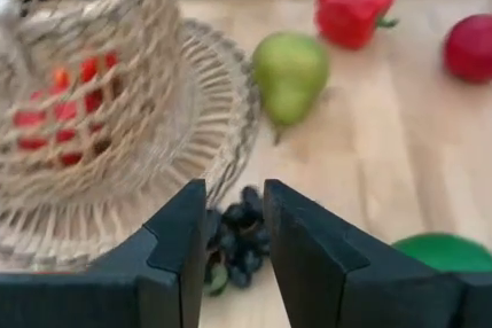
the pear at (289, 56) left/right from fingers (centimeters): right: 7.7
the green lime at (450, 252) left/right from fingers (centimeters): right: 15.3
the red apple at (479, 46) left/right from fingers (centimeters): right: 26.6
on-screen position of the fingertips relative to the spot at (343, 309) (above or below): above
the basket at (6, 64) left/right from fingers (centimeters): left: 12.6
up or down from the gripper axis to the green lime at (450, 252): down
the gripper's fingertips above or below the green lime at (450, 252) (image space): above
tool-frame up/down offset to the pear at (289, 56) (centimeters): up: 0.4
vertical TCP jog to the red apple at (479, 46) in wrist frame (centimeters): up: 1.4
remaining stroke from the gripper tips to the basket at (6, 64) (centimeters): 12.6
